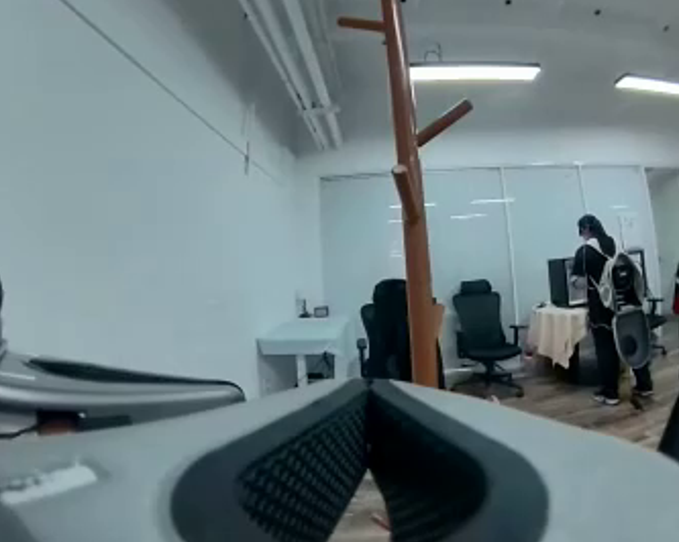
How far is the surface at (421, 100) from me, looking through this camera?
2.96 m
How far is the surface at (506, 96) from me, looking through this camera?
2.90 m
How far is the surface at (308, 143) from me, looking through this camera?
3.25 m
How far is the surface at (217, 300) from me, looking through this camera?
1.72 m
